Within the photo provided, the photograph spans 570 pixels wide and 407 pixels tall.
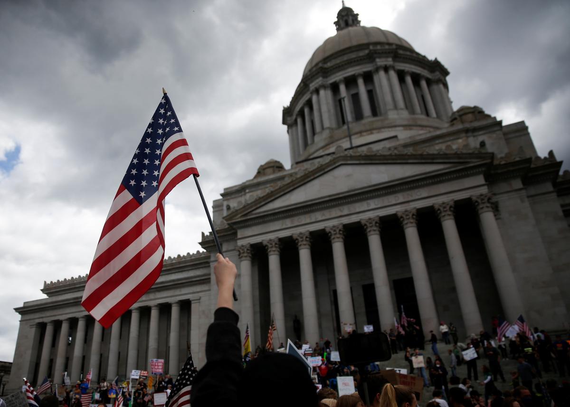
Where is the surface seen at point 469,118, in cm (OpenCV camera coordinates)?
(1661, -761, 3894)

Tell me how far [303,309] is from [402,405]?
27.6 meters

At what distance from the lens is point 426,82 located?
56312mm

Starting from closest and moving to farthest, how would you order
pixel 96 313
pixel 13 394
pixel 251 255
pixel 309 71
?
pixel 96 313 → pixel 13 394 → pixel 251 255 → pixel 309 71

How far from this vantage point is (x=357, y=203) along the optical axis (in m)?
30.7

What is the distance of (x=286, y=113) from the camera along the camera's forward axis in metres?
61.5

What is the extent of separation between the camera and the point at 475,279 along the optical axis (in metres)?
30.2

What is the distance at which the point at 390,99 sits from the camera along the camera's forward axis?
49938 millimetres

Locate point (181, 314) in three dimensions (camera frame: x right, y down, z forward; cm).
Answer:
(-975, 1044, 4066)

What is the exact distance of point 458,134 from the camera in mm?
36594

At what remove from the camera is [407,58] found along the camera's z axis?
54438 mm

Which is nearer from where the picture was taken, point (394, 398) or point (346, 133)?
point (394, 398)

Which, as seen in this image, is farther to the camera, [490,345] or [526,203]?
[526,203]

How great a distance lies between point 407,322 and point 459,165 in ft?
35.5

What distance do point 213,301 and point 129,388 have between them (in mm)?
9889

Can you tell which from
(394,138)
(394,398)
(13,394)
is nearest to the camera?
(394,398)

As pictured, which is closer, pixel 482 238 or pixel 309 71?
pixel 482 238

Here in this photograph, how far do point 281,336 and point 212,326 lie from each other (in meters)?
28.4

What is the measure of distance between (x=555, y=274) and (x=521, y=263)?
2469 mm

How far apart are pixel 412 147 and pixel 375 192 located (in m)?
6.98

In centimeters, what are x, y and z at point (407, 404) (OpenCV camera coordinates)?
(136, 224, 483)

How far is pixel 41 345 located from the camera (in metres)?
45.8

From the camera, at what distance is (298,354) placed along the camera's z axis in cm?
855
